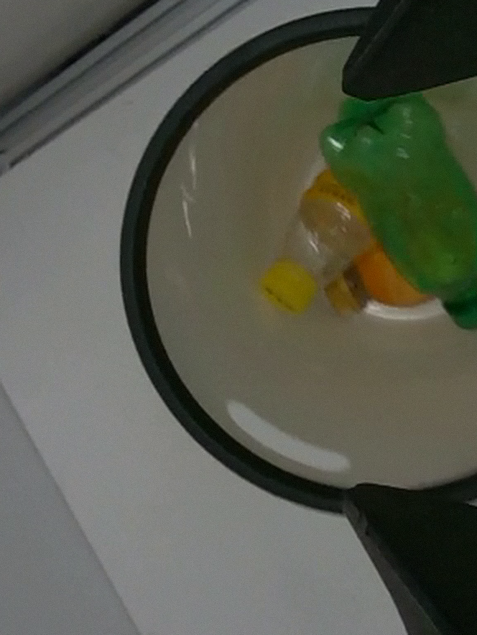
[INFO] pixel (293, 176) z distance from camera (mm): 337
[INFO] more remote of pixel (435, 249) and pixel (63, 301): pixel (63, 301)
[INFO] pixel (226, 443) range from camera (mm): 276
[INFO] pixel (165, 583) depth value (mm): 608
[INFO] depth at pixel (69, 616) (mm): 568
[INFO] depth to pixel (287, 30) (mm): 228
